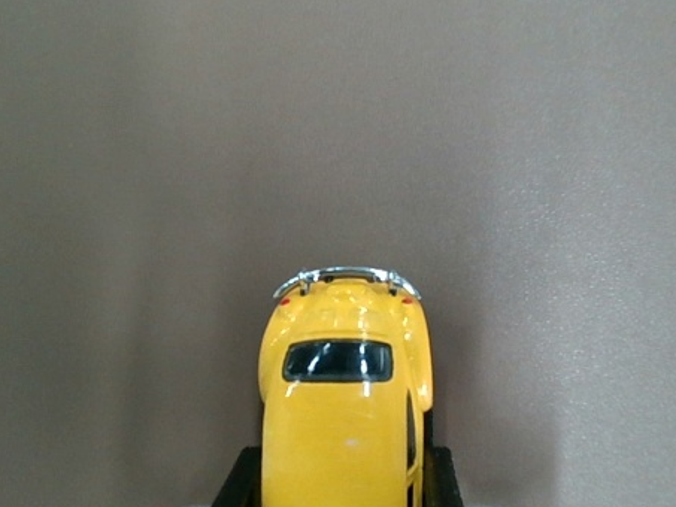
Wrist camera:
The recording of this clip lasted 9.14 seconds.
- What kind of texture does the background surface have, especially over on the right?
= It looks finely grained, with tiny speckled glints where light catches it on the right.
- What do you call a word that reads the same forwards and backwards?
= A palindrome
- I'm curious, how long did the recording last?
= The recording lasted 9.14 seconds.
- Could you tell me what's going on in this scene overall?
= A glossy yellow toy car with a dark window and a silvery bumper sits at the bottom of the view, with black gripper jaws on either side of it. The rest of the picture is a bare greyish surface with soft shadows and some shine on the right.
- From where the camera stands, is the yellow beetle car at (342, 440) or the surface at (594, 400) closer?
= yellow beetle car at (342, 440)
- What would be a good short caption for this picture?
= A yellow toy car at the gripper's jaws above a plain grey surface.
